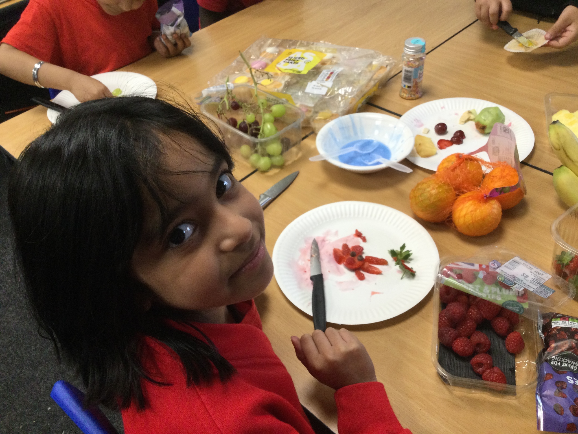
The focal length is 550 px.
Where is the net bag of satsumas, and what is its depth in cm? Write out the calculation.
Location: (468, 194)
Opposite edges: (410, 201), (523, 187)
Apparent span = sqrt((523 - 410)^2 + (201 - 187)^2) = 114 px
Real span ≈ 15.7 cm
Distance = focal length * real span / apparent span = 550 * 15.7 / 114 = 75.7 cm
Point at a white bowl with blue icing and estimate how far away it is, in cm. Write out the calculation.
Location: (366, 132)
Opposite edges: (315, 141), (413, 139)
Apparent span = sqrt((413 - 315)^2 + (141 - 139)^2) = 98 px
Real span ≈ 16.6 cm
Distance = focal length * real span / apparent span = 550 * 16.6 / 98 = 93.2 cm
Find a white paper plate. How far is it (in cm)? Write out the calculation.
Location: (344, 281)
Opposite edges: (273, 256), (437, 267)
Apparent span = sqrt((437 - 273)^2 + (267 - 256)^2) = 164 px
Real span ≈ 22.6 cm
Distance = focal length * real span / apparent span = 550 * 22.6 / 164 = 75.8 cm
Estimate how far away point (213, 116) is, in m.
0.98
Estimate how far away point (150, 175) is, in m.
0.52
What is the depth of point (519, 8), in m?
1.21
